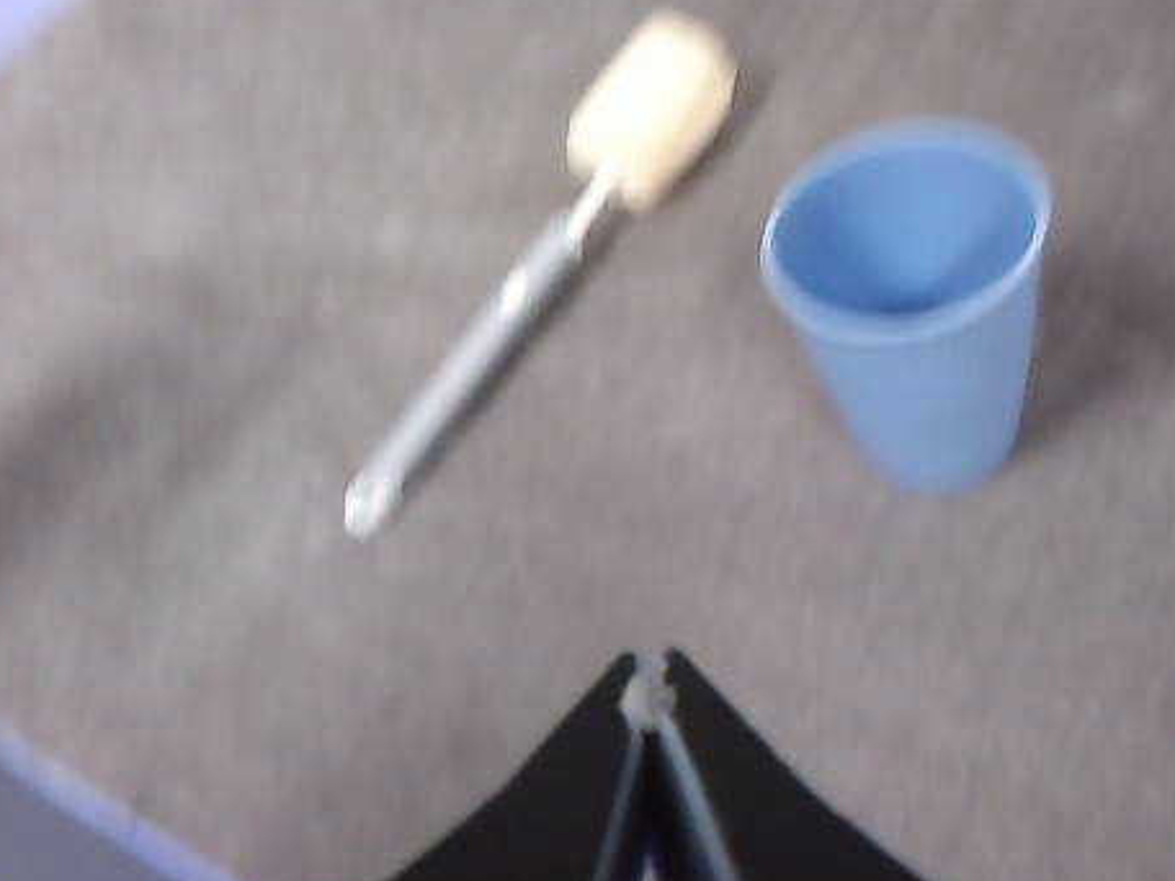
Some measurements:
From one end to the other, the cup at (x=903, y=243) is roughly 11.4 centimetres.
